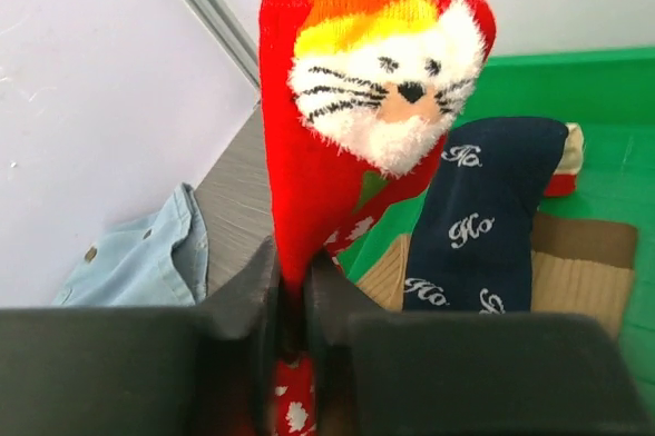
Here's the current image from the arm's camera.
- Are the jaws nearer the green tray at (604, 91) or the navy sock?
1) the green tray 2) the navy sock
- 2
